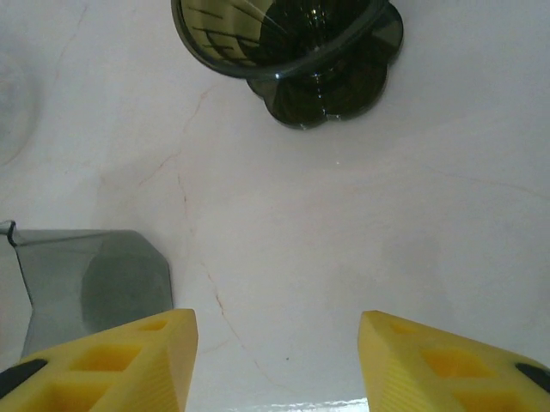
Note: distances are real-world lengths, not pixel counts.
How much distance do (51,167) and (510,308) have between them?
0.34 meters

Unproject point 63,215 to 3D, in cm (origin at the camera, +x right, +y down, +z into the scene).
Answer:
(-17.5, 0.8, 27.9)

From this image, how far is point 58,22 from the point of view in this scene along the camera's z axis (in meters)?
0.31

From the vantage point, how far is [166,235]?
0.24 m

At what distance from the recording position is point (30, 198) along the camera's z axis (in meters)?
0.30

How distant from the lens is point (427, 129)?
0.609ft

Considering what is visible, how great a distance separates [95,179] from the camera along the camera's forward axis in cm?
27.1

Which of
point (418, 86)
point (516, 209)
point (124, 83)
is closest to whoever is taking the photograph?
point (516, 209)

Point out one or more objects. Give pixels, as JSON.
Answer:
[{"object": "dark green glass dripper", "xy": [288, 51]}]

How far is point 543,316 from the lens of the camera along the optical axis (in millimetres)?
157

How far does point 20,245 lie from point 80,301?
0.04m

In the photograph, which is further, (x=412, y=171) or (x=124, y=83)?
(x=124, y=83)

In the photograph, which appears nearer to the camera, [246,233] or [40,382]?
[40,382]

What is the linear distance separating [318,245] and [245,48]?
0.384 ft

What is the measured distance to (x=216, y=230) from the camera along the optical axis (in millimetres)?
226

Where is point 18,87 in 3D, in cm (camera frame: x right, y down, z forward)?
(-24.5, -11.4, 32.1)

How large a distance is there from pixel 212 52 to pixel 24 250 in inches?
5.05

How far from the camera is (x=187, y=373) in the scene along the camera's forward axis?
86 millimetres
